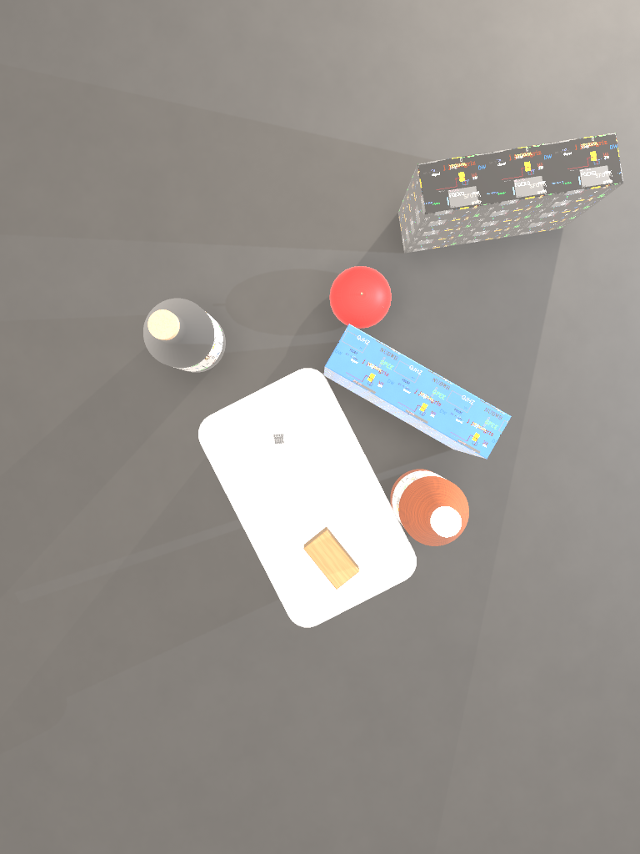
Range to the block at (x=331, y=558)? Use a full sentence. Seen from the camera, the block at (x=331, y=558) lies at a depth of 4.0 feet.
the depth at point (x=297, y=0)? Use a full sentence. The depth of point (x=297, y=0) is 4.6 feet.
Distance from camera to point (x=342, y=288) minus distance to the box at (x=415, y=394): what is it? Use a full sentence. Relative to the camera, point (x=342, y=288) is deeper than the box at (x=415, y=394) by 0.7 feet.
Is the bottle at (x=183, y=336) set back farther from the camera than point (x=330, y=48)? True or false? False.
